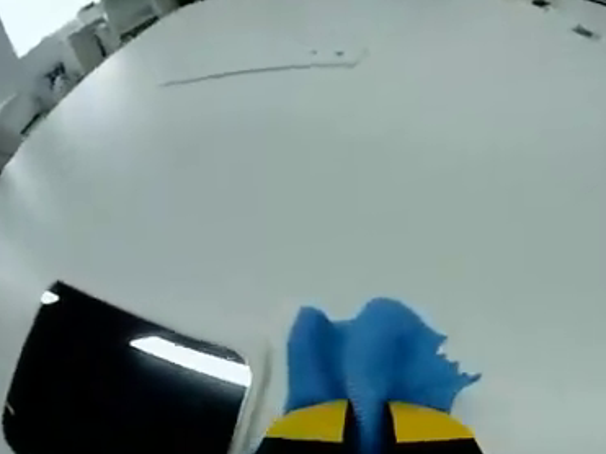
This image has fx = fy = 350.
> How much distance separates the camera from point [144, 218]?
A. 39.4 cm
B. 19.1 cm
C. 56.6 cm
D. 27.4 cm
D
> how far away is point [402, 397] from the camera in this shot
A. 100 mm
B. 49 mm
A
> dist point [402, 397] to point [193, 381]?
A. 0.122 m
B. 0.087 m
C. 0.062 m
A
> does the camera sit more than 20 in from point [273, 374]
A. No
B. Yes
A
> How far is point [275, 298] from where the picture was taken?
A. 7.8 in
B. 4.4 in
A
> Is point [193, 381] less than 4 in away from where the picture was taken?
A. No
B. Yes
A
